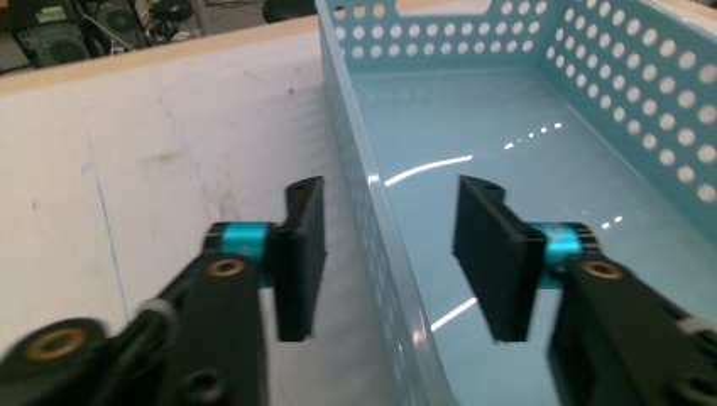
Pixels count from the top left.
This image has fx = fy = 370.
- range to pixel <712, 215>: 21.1 centimetres
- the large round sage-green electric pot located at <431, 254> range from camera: large round sage-green electric pot not visible
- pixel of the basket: <628, 76>
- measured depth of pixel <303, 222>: 8.4 centimetres
